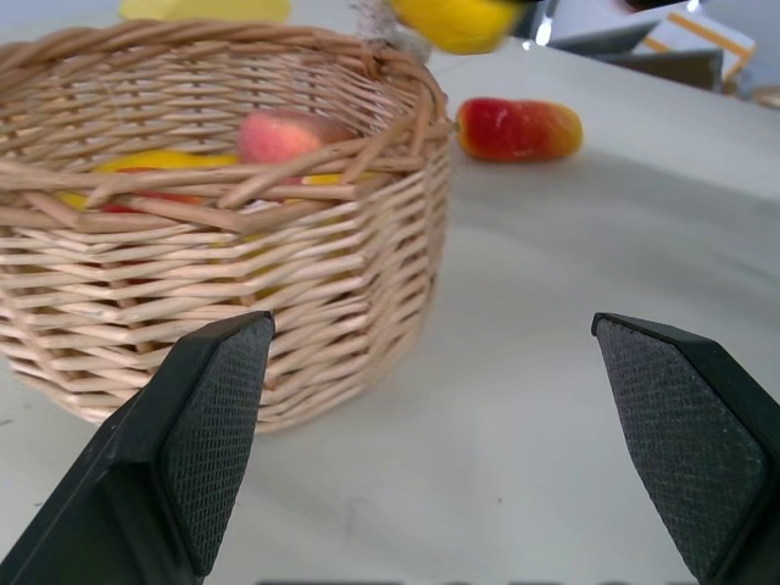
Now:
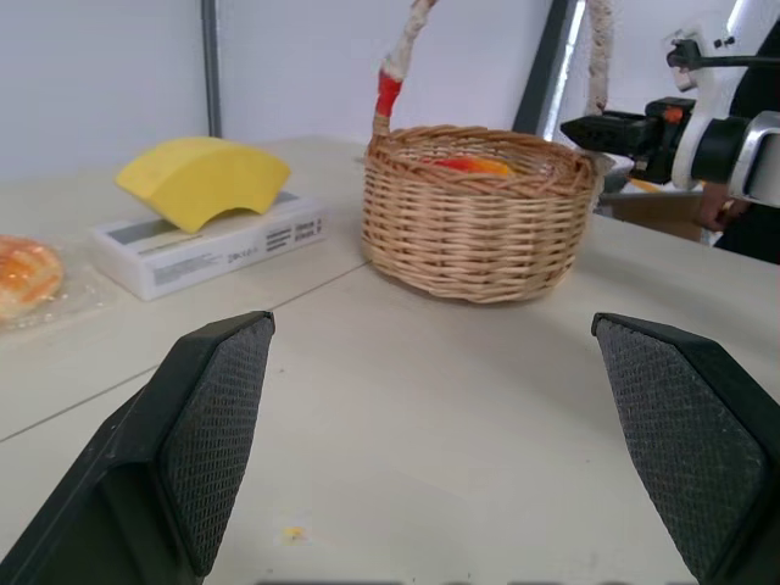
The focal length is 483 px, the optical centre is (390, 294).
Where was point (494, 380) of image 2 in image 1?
[516, 211]
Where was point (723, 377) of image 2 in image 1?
on the gripper
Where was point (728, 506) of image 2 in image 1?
on the gripper
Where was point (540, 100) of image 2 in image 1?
out of view
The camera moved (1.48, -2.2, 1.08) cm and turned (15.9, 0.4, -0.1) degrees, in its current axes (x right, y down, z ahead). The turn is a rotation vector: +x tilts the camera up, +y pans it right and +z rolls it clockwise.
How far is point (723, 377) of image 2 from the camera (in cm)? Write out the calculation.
In image 1: it moves with the camera, so can't triangulate
Depth by eye ≈ 6.9 cm
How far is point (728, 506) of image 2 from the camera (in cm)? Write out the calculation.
In image 1: it moves with the camera, so can't triangulate
Depth by eye ≈ 6.3 cm
